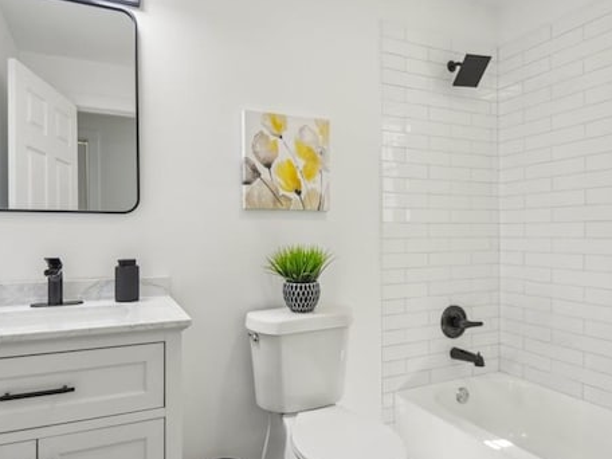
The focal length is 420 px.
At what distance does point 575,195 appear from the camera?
2.26m

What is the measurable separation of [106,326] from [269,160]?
1071mm

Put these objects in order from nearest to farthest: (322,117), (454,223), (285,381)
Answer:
(285,381) < (322,117) < (454,223)

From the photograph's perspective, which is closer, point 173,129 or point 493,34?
point 173,129

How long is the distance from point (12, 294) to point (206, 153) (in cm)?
91

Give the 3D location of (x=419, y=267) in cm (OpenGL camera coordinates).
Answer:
(60, -21, -235)

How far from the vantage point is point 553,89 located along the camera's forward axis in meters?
2.37

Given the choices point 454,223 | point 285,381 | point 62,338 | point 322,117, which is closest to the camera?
point 62,338

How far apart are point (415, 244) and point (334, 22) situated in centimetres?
121

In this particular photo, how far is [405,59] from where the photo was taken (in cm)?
234

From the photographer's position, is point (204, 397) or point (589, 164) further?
point (589, 164)

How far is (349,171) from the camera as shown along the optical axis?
2162 millimetres

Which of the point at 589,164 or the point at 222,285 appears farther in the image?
the point at 589,164

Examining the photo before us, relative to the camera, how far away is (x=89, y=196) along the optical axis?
1574mm

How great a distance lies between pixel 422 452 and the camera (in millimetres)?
2093

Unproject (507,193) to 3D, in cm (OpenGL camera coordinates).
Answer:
(117, 21, -261)

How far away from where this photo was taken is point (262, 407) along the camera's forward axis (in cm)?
173

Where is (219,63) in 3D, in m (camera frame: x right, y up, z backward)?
(-0.38, 0.72, -1.85)

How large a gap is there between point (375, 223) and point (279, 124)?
2.31 ft

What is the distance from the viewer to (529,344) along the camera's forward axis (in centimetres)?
246

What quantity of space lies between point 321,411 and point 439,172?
4.77 ft

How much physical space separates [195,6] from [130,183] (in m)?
0.82

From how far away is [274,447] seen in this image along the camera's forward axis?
1933 mm
